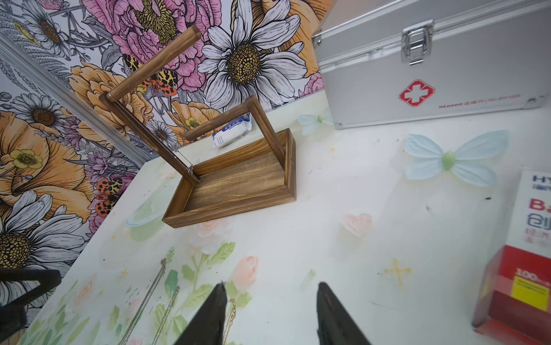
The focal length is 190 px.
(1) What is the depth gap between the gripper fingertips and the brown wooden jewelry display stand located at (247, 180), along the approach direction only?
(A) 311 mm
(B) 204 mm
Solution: (A)
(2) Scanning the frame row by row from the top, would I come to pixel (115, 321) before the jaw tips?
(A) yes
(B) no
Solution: (B)
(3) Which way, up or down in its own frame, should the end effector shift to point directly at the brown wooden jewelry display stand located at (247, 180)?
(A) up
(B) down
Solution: (B)
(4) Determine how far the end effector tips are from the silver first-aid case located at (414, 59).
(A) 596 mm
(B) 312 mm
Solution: (B)
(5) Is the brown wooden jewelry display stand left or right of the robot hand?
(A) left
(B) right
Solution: (A)
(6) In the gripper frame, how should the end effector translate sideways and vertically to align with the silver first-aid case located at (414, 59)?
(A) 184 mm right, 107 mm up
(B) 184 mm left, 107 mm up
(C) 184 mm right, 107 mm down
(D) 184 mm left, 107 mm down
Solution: (A)
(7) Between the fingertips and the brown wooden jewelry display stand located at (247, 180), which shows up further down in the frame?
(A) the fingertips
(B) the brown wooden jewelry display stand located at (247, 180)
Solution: (A)
